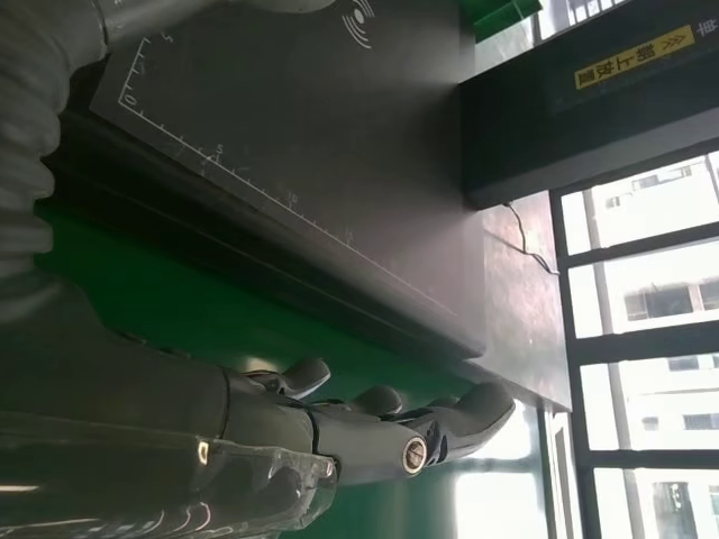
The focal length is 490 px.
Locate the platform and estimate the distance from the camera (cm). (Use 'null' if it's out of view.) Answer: (336, 168), 28.3 cm
